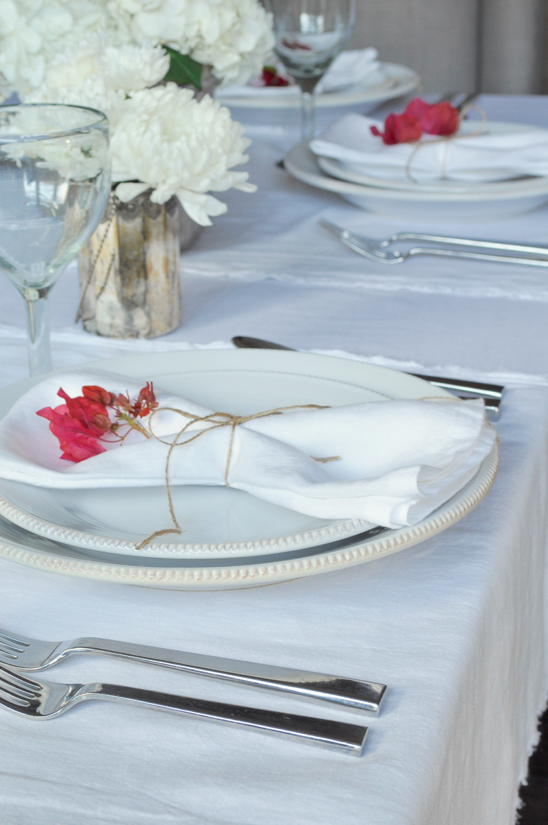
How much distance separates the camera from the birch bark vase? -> 101.1 centimeters
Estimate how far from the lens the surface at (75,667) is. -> 67.7 centimeters
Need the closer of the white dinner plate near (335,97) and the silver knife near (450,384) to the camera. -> The silver knife
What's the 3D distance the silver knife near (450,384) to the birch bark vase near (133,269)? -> 26.0 centimeters
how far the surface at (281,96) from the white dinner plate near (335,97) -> 7.7 centimeters
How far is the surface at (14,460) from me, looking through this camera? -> 74.9 centimeters
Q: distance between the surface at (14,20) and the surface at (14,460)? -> 41.8 centimeters
